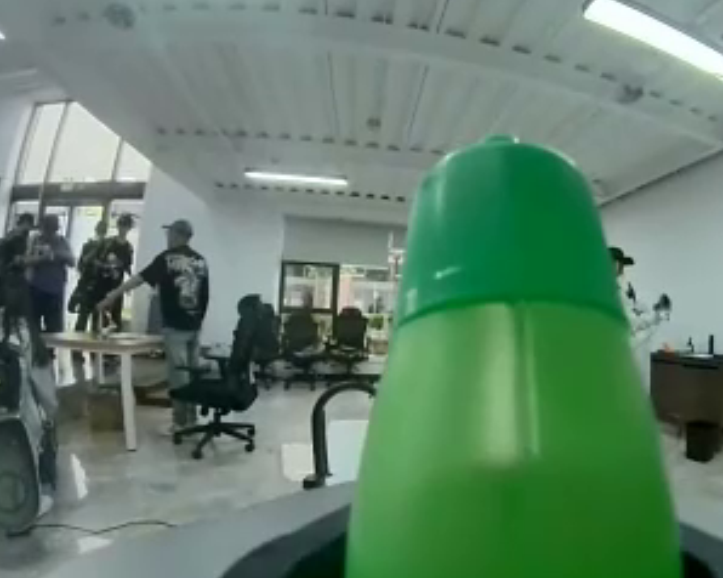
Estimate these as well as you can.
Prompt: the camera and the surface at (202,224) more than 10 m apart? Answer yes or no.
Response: No.

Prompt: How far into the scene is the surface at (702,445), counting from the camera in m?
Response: Roughly 1.79 m.

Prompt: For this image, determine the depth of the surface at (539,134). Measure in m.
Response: Roughly 3.19 m.

